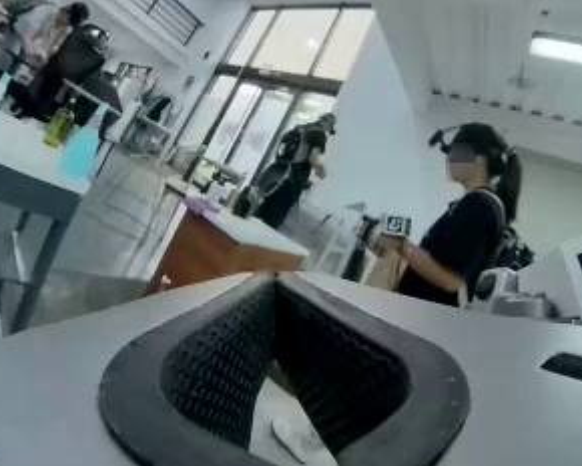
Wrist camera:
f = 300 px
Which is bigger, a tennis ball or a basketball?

A basketball is bigger than a tennis ball.

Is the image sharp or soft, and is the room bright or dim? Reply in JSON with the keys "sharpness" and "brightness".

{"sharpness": "soft", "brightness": "bright"}

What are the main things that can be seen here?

In view are black gripper fingers, a person in a dark cap with a backpack holding a device, other people further back, tables, bottles, tall windows and a ceiling light.

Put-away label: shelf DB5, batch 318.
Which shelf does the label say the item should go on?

The label says it should go on shelf DB5.

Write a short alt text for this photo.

A tilted view over a gripper's black textured fingers shows people in dark clothes in a bright white room with tall windows.

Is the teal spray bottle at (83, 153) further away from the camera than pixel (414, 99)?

nope

